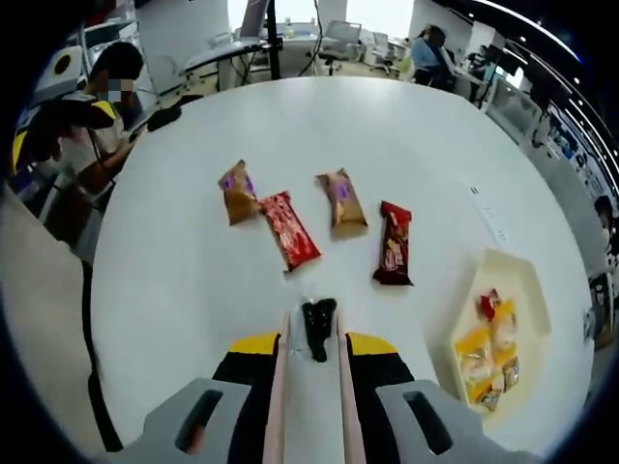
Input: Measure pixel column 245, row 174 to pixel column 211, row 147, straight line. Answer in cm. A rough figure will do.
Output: Best guess: 12 centimetres.
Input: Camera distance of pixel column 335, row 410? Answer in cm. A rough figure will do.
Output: Close to 12 centimetres.
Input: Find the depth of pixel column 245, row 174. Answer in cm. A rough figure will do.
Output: About 21 centimetres.
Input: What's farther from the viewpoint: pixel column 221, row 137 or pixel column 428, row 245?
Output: I think pixel column 221, row 137.
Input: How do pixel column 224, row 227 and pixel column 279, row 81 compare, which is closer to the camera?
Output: Pixel column 224, row 227 is in front.
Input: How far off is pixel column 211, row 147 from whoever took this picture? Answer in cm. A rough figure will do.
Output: Looks like 27 centimetres.
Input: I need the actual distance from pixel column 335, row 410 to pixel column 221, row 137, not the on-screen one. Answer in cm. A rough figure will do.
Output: Roughly 38 centimetres in a straight line.
